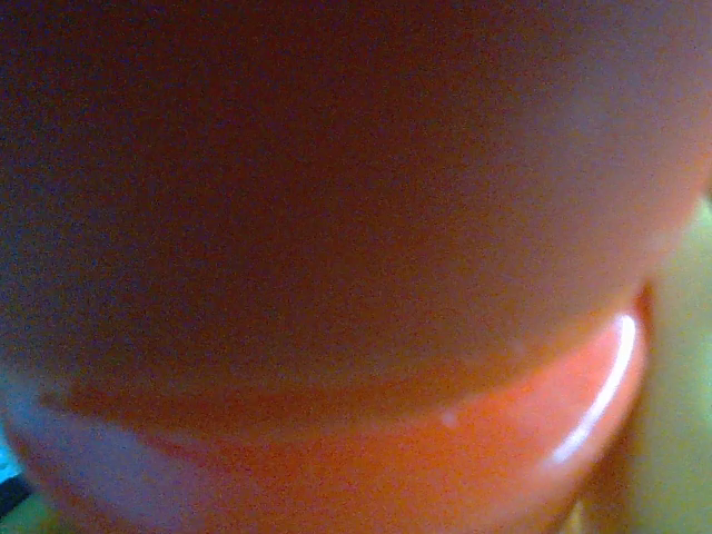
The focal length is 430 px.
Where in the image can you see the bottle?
(335, 278)

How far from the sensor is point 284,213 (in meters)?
0.042

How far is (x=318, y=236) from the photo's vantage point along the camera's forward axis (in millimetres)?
43

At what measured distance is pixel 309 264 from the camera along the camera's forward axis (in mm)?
44
